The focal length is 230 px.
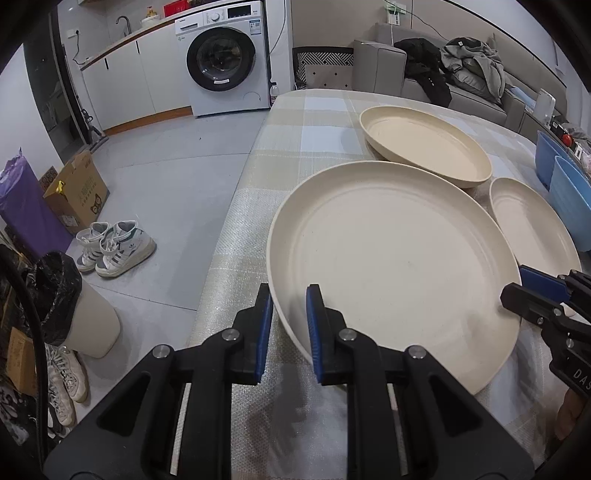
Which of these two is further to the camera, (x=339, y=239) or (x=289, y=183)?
(x=289, y=183)

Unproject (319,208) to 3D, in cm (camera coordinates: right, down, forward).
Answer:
(2.2, -2.9, 20.5)

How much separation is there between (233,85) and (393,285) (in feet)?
6.250

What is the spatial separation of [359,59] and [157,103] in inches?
77.83

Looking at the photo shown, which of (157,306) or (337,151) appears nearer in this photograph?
(337,151)

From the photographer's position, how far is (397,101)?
1.499 ft

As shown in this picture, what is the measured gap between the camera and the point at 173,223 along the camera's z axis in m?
0.981

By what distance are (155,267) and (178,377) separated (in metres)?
0.939

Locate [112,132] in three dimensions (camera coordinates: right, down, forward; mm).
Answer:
(-2149, -1262, 1829)

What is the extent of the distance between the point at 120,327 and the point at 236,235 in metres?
0.830

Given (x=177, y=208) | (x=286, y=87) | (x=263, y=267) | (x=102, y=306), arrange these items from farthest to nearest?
1. (x=286, y=87)
2. (x=177, y=208)
3. (x=102, y=306)
4. (x=263, y=267)

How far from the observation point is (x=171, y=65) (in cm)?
132.1

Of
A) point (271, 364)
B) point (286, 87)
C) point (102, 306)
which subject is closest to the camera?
point (271, 364)

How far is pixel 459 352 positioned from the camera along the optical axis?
127 millimetres

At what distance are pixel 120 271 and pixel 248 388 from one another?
960mm

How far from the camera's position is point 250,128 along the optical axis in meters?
1.561

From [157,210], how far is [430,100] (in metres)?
2.068

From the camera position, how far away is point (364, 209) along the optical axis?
20.7cm

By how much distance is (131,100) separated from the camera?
5.061 feet

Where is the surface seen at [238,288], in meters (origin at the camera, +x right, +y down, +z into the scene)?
(-0.044, 0.037, 0.170)

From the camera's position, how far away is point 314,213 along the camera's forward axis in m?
0.201

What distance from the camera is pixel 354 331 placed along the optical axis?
0.273 feet

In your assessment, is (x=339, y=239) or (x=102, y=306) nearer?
(x=339, y=239)
